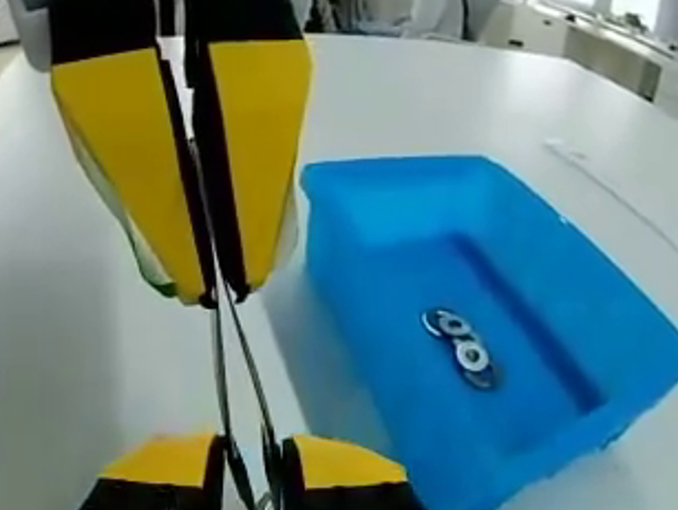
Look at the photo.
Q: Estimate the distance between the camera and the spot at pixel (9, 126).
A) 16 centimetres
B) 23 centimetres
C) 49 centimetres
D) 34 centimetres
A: D) 34 centimetres
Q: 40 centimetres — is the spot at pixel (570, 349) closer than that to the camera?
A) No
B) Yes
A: B) Yes
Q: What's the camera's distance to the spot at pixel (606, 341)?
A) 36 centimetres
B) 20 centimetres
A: B) 20 centimetres
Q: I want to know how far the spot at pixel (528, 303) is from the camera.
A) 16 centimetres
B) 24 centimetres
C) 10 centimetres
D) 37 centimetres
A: B) 24 centimetres
